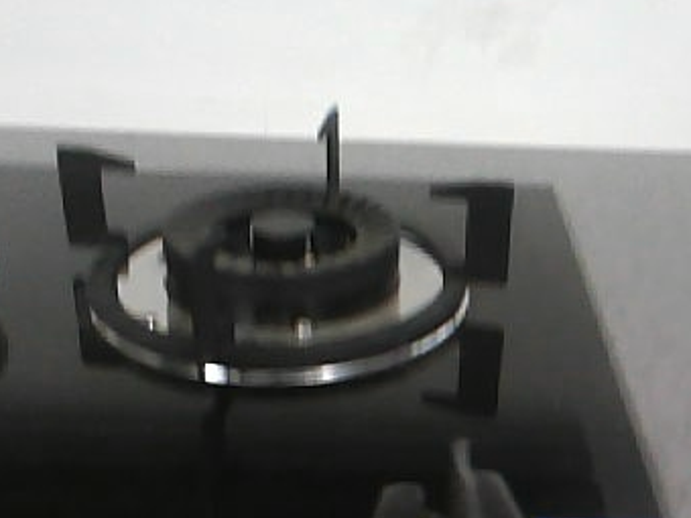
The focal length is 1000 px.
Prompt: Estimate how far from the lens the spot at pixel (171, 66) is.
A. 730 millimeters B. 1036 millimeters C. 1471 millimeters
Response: A

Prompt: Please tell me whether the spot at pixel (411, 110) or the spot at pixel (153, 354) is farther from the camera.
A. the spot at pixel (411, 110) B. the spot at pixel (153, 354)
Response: A

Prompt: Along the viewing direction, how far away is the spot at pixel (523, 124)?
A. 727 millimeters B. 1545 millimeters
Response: A

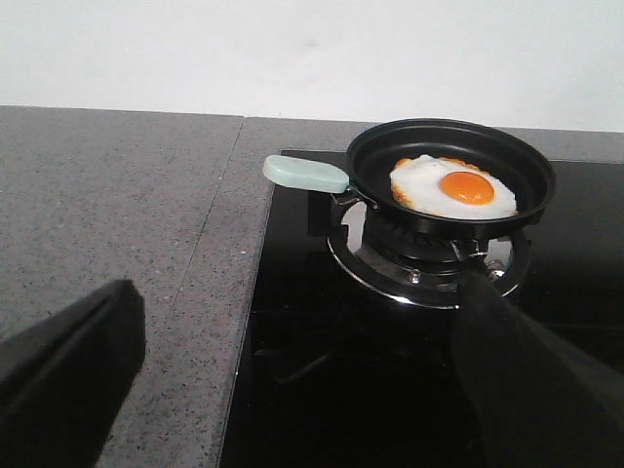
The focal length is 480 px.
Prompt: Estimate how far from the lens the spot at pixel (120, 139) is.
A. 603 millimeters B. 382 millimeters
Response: A

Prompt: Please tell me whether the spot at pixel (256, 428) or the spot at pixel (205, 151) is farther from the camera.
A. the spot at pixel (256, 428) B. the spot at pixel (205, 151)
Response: B

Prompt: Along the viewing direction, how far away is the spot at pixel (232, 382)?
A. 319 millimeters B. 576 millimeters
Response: A

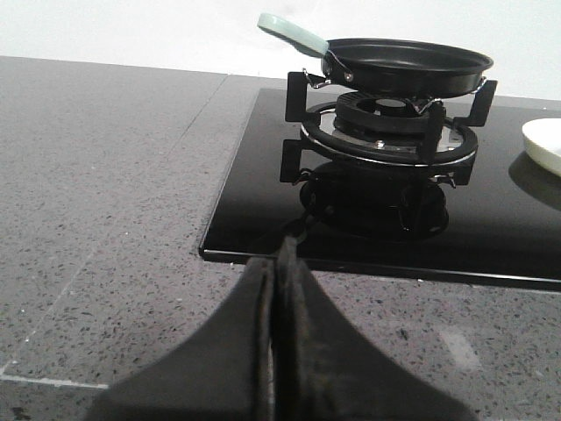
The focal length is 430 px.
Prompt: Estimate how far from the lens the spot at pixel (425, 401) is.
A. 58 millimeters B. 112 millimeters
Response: A

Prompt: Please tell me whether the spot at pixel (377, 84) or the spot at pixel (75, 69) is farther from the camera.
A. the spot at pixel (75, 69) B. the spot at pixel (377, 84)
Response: A

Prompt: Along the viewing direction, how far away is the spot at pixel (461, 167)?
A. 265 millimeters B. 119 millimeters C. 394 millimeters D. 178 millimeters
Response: C

